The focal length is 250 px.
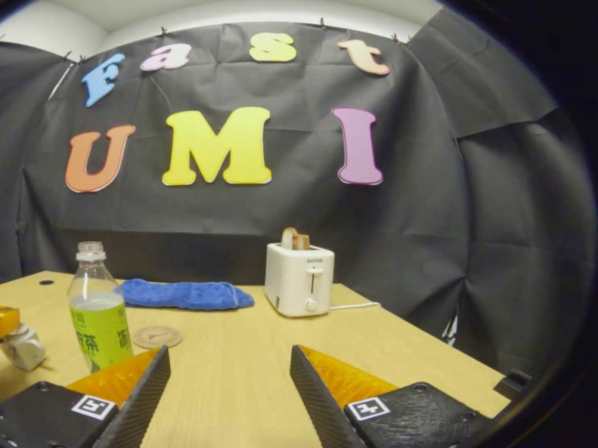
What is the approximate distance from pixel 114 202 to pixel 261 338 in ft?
2.359

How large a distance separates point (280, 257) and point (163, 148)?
0.599 metres

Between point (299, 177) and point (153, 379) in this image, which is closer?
point (153, 379)

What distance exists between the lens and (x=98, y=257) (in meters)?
0.168

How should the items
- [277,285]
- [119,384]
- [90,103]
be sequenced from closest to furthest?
[119,384] < [277,285] < [90,103]

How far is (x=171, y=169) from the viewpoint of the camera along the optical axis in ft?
2.319

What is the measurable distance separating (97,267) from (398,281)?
0.810 meters

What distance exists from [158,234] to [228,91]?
652 millimetres

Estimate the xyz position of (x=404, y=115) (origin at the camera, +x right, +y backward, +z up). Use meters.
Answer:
(0.425, -0.768, 0.457)

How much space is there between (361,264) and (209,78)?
96.0 centimetres

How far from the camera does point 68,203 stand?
626mm

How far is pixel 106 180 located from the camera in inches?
26.40

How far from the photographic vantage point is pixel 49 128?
614mm

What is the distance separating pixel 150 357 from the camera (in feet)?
0.325

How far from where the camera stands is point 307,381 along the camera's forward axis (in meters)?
0.101

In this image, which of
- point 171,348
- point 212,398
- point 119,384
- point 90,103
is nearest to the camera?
point 119,384

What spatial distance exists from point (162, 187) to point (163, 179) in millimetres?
34

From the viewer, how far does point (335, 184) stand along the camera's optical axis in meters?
0.740

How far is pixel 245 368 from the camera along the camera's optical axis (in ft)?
0.966

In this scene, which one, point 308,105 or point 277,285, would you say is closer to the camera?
point 277,285

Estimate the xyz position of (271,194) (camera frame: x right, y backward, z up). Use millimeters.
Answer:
(-84, -738, 103)

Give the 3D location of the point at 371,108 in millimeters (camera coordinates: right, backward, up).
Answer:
(292, -761, 470)

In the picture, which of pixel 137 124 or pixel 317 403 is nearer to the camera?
pixel 317 403
